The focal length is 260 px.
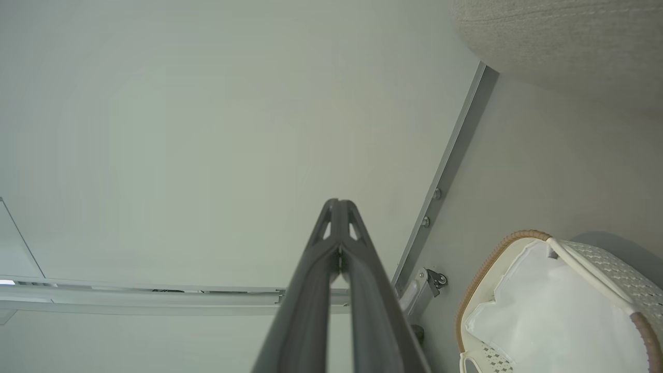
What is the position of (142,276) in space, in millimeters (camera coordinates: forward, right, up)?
(785, -597, -287)

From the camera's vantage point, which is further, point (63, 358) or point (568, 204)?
point (63, 358)

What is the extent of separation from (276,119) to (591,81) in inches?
21.06

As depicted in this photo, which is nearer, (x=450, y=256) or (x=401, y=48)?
(x=401, y=48)

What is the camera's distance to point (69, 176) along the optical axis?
59.0 centimetres

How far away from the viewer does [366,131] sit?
64.0 cm

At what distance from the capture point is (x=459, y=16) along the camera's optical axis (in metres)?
0.28

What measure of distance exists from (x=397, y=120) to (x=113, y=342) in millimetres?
924

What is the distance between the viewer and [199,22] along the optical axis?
488mm

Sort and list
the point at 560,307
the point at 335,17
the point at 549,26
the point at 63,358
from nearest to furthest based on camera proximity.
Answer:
the point at 549,26 < the point at 560,307 < the point at 335,17 < the point at 63,358

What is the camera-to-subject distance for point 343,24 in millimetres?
519

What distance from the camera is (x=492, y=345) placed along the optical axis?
1.517ft

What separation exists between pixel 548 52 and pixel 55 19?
30.22 inches

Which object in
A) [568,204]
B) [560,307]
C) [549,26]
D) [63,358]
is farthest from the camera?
[63,358]

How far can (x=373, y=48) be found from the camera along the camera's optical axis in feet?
1.79

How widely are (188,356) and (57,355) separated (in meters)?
0.31

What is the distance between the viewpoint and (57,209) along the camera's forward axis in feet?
2.06

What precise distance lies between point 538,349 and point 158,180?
0.86 m

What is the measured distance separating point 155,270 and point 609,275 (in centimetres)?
101.8

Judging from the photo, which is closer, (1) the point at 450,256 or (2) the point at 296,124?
(2) the point at 296,124

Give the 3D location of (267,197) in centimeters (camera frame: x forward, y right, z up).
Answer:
(70.2, -17.8, -3.2)

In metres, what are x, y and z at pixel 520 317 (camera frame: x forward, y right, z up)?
(0.440, 0.338, -0.235)

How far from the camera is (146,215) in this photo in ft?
2.22
